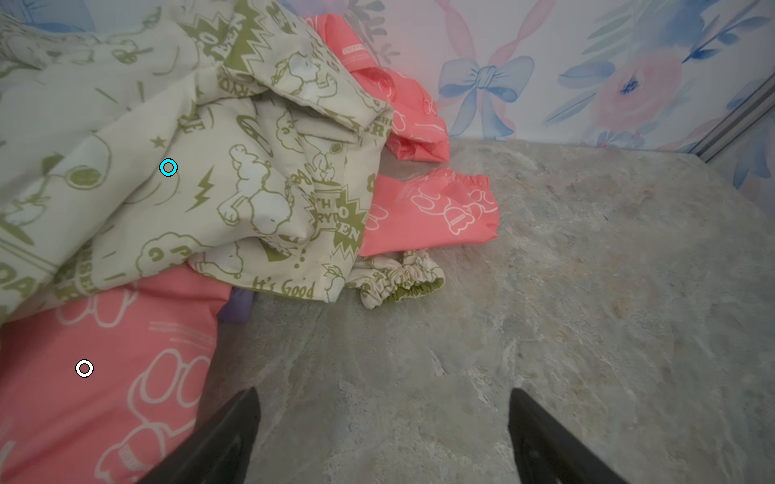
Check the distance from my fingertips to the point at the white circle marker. approx. 156 mm
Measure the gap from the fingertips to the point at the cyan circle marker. approx. 167 mm
